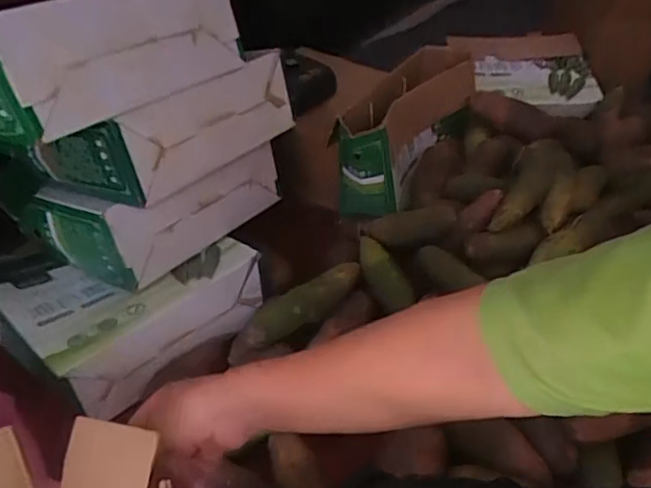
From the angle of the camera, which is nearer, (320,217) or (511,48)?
(320,217)

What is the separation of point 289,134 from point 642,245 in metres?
0.833

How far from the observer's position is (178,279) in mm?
952

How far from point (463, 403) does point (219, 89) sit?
730mm

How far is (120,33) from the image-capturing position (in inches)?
31.75

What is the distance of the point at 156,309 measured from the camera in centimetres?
88.7

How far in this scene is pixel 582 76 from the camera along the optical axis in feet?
4.738

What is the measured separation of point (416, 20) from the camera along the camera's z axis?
214.5 cm

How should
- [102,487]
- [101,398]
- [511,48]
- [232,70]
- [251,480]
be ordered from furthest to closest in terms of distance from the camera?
[511,48] → [232,70] → [101,398] → [251,480] → [102,487]

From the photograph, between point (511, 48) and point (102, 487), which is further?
point (511, 48)

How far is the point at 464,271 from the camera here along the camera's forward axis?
94.5 cm

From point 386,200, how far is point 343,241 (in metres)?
0.188

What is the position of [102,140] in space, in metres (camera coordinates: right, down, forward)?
(-0.298, -0.139, 0.771)

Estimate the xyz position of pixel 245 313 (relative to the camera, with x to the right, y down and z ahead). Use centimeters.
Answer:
(-13.8, 12.1, 97.7)

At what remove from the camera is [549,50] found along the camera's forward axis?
156.7 centimetres

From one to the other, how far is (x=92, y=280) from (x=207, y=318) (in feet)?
0.686

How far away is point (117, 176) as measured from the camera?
0.801 meters

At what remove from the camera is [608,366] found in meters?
0.275

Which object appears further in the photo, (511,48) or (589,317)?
(511,48)

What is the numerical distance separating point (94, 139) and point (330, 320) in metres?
0.424

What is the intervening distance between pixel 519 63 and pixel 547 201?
2.274 ft

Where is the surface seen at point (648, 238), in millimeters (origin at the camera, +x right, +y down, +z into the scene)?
(157, -3, 266)

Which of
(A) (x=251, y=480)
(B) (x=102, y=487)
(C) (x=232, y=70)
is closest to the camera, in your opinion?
(B) (x=102, y=487)
